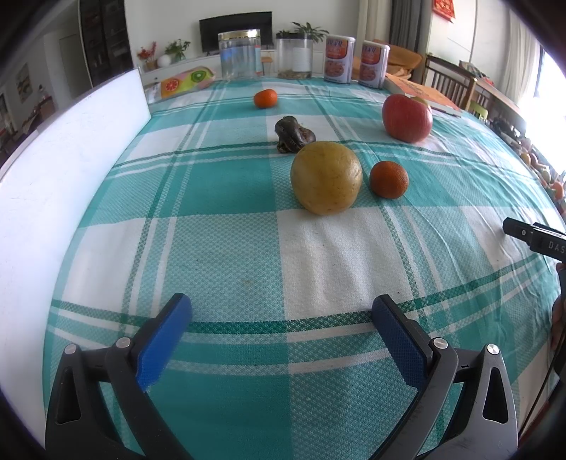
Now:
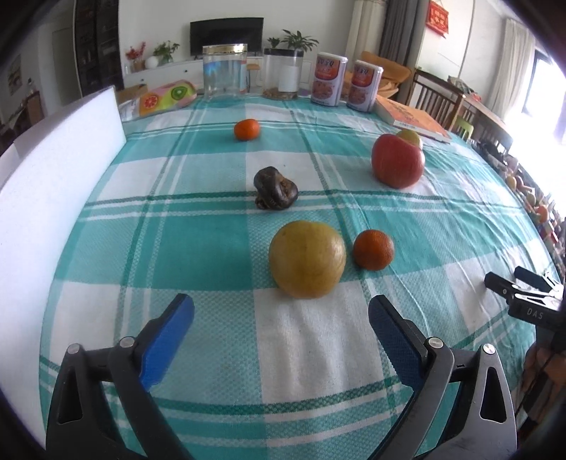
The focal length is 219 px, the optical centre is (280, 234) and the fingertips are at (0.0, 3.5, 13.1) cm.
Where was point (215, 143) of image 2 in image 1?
[236, 111]
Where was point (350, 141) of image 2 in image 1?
[363, 108]
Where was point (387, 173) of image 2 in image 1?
[398, 128]
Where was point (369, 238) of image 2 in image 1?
[384, 166]
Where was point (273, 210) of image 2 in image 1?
[294, 152]
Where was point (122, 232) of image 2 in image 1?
[150, 179]
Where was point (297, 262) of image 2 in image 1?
[317, 168]
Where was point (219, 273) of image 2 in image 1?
[243, 200]
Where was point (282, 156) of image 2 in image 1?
[299, 117]
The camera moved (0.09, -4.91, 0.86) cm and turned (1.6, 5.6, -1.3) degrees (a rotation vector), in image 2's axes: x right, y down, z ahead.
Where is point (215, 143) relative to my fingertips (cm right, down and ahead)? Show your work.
In image 1: (236, 111)
Lens distortion: too large to triangulate
Depth: about 25.9 cm
Right of the camera: about -8.5 cm
Down from the camera: about -11.8 cm
From the fingertips = (right, down, depth) - fingertips = (-8.5, -11.8, 25.9) - (0.0, 3.5, 13.1) = (-8.5, -15.3, 12.8) cm
Between the fingers? no
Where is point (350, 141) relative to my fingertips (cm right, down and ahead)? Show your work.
In image 1: (363, 108)
Lens distortion: too large to triangulate
Depth: about 29.8 cm
Right of the camera: about 10.7 cm
Down from the camera: about -14.0 cm
From the fingertips = (right, down, depth) - fingertips = (10.7, -14.0, 29.8) - (0.0, 3.5, 13.1) = (10.7, -17.5, 16.7) cm
Between the fingers? no
